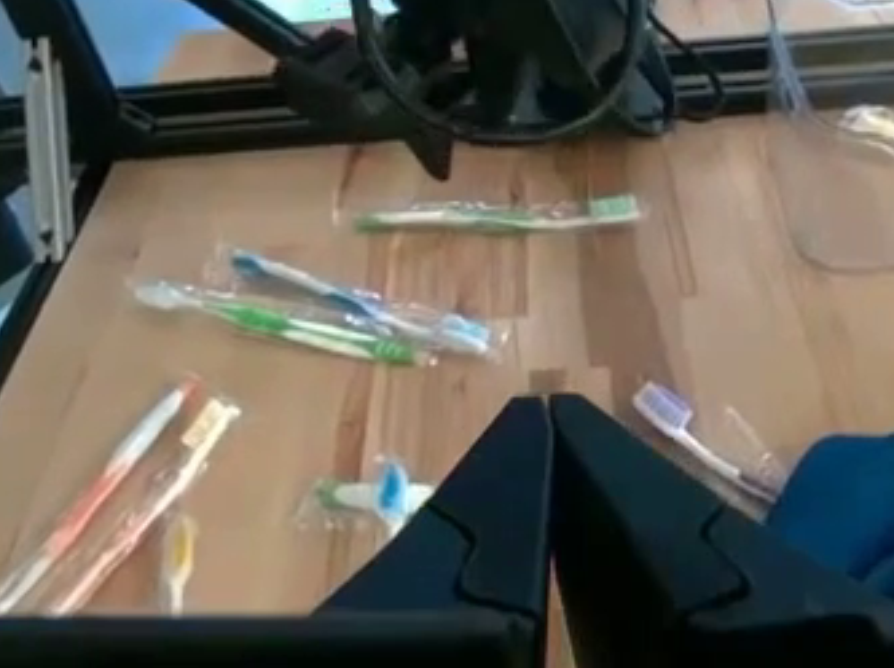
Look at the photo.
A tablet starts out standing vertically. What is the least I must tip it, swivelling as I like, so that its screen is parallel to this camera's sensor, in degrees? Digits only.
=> 49
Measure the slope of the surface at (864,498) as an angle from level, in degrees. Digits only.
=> 26
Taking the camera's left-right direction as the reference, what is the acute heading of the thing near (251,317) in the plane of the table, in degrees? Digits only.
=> 23
